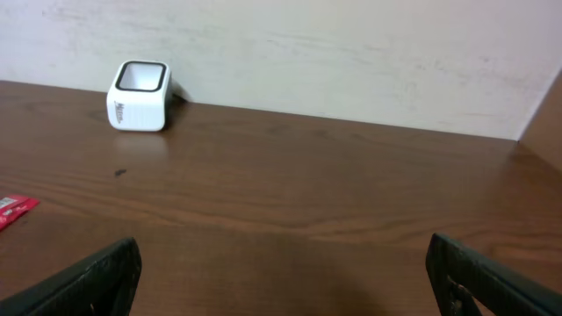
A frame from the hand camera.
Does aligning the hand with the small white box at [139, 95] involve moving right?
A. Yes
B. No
B
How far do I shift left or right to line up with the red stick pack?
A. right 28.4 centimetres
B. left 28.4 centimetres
B
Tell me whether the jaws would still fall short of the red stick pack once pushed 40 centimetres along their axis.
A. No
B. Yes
A
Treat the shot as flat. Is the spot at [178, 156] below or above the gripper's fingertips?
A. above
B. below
A
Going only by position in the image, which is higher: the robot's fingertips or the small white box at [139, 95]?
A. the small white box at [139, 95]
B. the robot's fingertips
A
